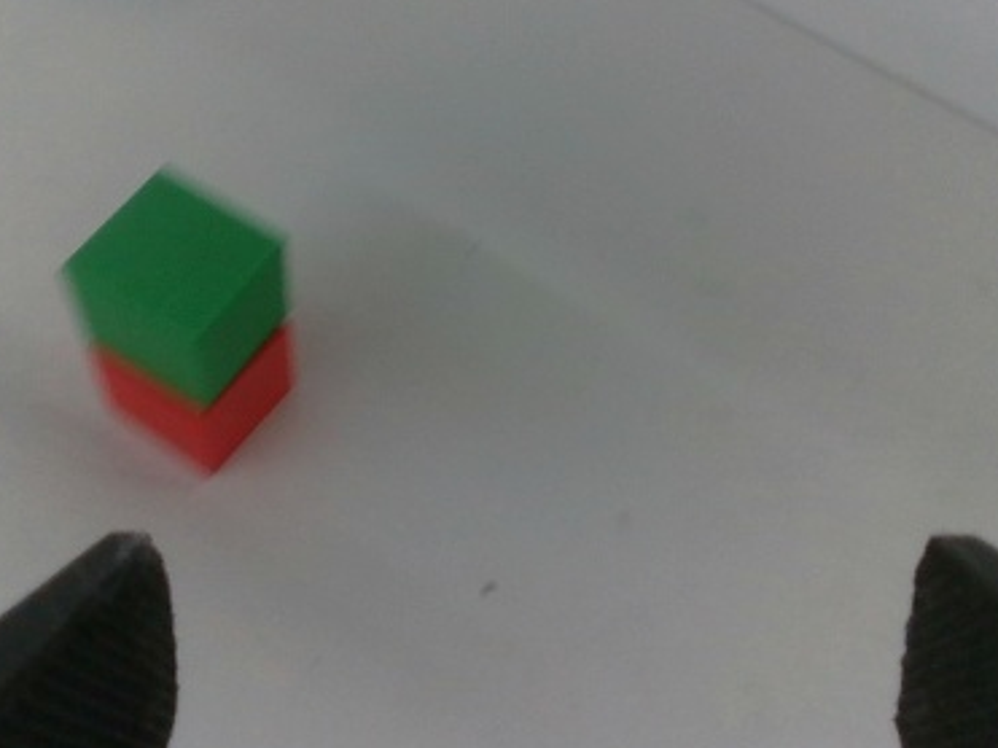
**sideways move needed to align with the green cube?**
0.104 meters left.

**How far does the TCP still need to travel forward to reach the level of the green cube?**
About 0.265 meters, forward only.

